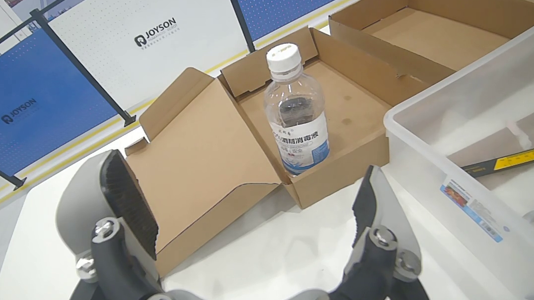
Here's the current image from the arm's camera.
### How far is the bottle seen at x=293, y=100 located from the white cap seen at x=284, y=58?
Roughly 4.2cm.

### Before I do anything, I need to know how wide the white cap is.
Roughly 3.0cm.

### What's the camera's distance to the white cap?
Roughly 21.0cm.

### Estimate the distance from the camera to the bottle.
Roughly 23.5cm.

